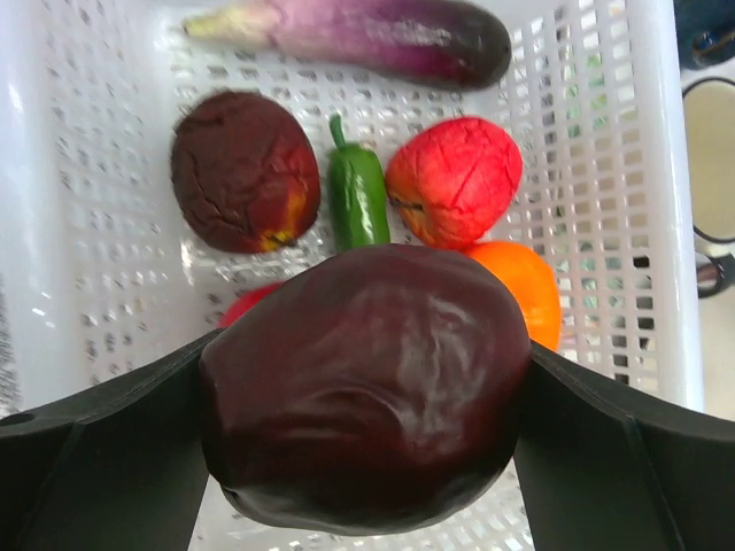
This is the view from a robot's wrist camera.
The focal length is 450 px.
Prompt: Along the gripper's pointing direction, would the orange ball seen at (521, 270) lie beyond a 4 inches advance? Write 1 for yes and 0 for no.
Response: 0

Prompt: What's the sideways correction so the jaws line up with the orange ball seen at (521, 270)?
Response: 3 inches to the right

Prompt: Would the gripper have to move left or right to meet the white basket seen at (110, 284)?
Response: left

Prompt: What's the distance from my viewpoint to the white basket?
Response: approximately 6 inches

